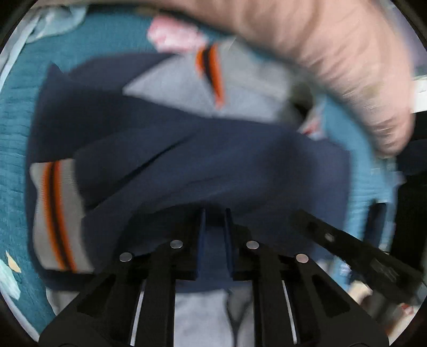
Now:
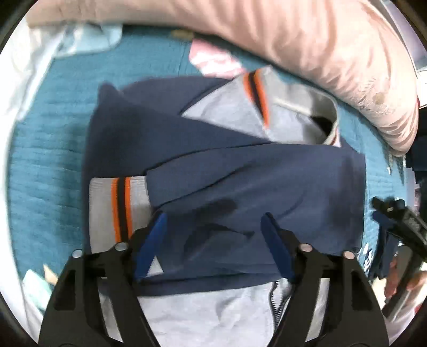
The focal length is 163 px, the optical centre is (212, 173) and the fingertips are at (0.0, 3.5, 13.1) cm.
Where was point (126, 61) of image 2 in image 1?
[84, 41]
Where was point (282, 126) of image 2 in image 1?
[246, 109]
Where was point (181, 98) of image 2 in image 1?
[124, 75]
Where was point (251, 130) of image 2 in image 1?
[198, 108]
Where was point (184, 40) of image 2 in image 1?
[146, 17]
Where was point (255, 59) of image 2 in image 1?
[224, 37]
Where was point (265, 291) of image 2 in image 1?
[217, 297]
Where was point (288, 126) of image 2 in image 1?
[255, 110]
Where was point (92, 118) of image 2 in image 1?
[36, 100]
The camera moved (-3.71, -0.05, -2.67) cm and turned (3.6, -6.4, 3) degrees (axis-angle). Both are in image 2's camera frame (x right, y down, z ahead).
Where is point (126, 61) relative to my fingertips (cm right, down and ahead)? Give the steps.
Same point in image 1: (84, 41)
Lens distortion: too large to triangulate
Depth by eye ≈ 13.7 cm
Right of the camera ≈ -10.2 cm
Down from the camera ≈ -13.1 cm
Offset = (right, down, depth) - fingertips = (-10.2, -13.1, 13.7) - (0.0, 3.5, 13.1) = (-10.2, -16.6, 0.6) cm
Between the fingers? no
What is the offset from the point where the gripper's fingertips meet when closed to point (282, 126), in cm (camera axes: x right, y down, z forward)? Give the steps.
Same point in image 1: (246, 109)
Lens distortion: too large to triangulate
Depth by eye ≈ 18.1 cm
Right of the camera ≈ 8.5 cm
Down from the camera ≈ -5.8 cm
Offset = (right, down, depth) - fingertips = (8.5, -5.8, 18.1) - (0.0, 3.5, 13.1) = (8.5, -9.3, 5.0) cm
Between the fingers? no
